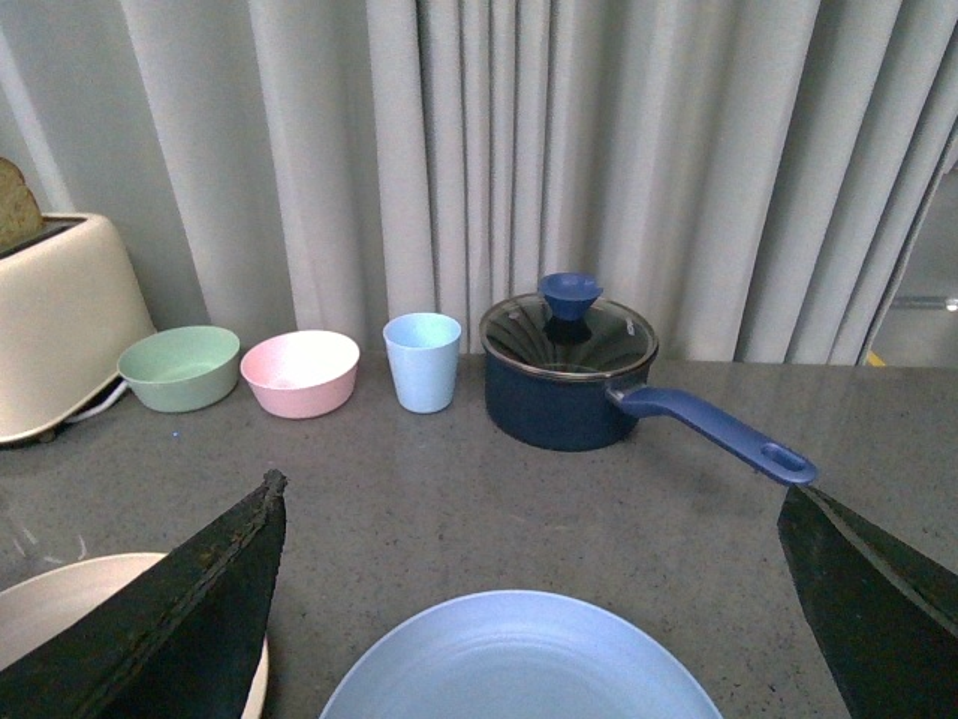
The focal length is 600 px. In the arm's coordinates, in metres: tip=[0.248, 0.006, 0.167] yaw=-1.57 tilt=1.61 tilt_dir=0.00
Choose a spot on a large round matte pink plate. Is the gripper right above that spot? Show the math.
Large round matte pink plate: pixel (38, 607)
Spot straight below the gripper: below the image
Gap right in the image ≈ -0.295 m
Gap up in the image ≈ 0.182 m
Image right, in the arm's axes = (cos(yaw), sin(yaw)) = (cos(-1.57), sin(-1.57)) = (0.001, -1.000)
Image up, in the arm's axes = (-sin(yaw), cos(yaw)) = (1.000, 0.001)
Move = gap right * image right + gap up * image up = -0.295 * (0.001, -1.000) + 0.182 * (1.000, 0.001) = (0.182, 0.295) m
New position = tip + move = (0.248, 0.006) + (0.182, 0.295) = (0.430, 0.301) m
Distance to move = sqrt(0.182^2 + 0.295^2) = 0.347 m
Lined up (within 0.02 m)? 0.347 >= 0.02, so no
